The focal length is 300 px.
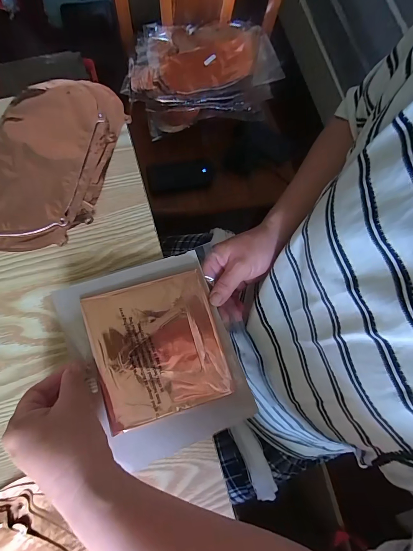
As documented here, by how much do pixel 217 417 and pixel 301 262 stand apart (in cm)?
17.8

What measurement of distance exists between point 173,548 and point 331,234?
0.25 metres

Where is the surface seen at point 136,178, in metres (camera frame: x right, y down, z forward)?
(-0.090, -0.121, 0.374)

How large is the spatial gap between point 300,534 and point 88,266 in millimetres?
773

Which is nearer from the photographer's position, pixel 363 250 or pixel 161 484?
pixel 363 250

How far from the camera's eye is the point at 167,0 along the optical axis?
74.7cm

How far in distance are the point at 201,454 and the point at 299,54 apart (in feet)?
6.25

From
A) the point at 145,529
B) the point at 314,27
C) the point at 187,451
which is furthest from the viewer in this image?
the point at 314,27

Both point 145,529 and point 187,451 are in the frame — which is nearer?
point 145,529

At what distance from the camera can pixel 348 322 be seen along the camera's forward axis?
240 millimetres

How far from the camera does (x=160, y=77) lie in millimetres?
706

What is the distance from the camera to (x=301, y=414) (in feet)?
1.02

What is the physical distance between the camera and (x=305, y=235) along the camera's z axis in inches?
11.37

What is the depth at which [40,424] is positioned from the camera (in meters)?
0.21

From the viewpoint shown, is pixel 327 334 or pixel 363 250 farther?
pixel 327 334

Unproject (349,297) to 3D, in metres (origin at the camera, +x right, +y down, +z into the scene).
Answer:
(0.108, 0.018, 0.238)

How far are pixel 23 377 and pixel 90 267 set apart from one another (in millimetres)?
136

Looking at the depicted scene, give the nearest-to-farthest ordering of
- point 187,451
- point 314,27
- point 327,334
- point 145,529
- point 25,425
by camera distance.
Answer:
point 145,529, point 25,425, point 327,334, point 187,451, point 314,27

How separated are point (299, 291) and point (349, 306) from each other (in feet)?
0.23

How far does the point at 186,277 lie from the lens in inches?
13.06

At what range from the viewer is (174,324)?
0.32 metres

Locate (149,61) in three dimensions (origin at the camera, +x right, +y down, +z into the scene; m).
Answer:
(-0.140, -0.505, 0.718)

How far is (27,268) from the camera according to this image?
0.33 meters
